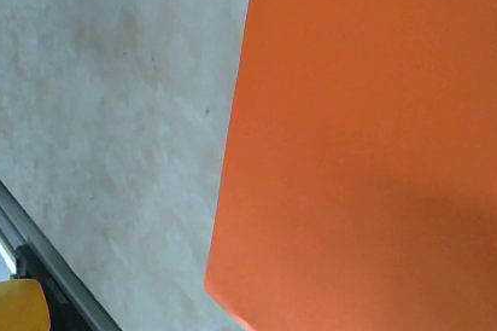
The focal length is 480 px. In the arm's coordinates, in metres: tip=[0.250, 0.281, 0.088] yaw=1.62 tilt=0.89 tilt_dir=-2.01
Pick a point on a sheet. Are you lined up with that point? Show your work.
Sheet: pixel (459, 118)
Spot straight below the gripper: (465, 225)
Gap right in the image ≈ -0.002 m
Gap up in the image ≈ 0.032 m
Image right, in the arm's axes = (cos(yaw), sin(yaw)) = (cos(1.62), sin(1.62)) = (-0.049, 0.999)
Image up, in the arm's axes = (-sin(yaw), cos(yaw)) = (-0.999, -0.049)
Move = gap right × image right + gap up × image up = -0.002 × (-0.049, 0.999) + 0.032 × (-0.999, -0.049) = (-0.032, -0.004) m
New position = tip + move = (0.250, 0.281) + (-0.032, -0.004) = (0.218, 0.277) m
Length of the move = √((-0.032)² + (-0.004)²) = 0.032 m
Lined up (within 0.02 m)? 0.032 ≥ 0.02, so no
